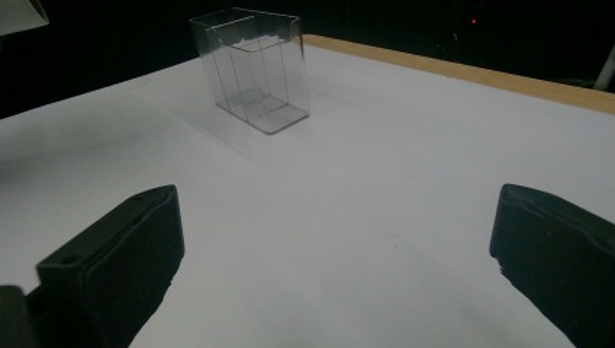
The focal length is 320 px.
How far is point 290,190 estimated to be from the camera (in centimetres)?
25.7

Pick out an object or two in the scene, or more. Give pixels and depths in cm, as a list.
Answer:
- organizer (254, 68): 28.6 cm

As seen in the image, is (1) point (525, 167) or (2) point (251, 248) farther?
(1) point (525, 167)

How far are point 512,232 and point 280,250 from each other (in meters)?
0.155

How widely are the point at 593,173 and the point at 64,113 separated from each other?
0.581 metres

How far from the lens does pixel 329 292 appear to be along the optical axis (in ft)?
0.600

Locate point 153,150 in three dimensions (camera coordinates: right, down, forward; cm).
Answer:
(-16.1, -2.5, 32.9)

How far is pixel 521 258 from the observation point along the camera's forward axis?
0.244 ft

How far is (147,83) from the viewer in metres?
0.488

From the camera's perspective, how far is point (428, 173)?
0.257 m

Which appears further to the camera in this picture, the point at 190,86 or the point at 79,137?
the point at 190,86

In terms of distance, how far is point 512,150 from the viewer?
0.268 meters

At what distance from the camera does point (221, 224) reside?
236 mm

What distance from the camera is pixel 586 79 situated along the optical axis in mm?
1411

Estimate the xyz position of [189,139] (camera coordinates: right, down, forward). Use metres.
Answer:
(-0.126, -0.036, 0.338)

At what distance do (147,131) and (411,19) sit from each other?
1483mm

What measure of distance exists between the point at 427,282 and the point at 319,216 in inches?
3.31

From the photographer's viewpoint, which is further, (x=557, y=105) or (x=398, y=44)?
(x=398, y=44)
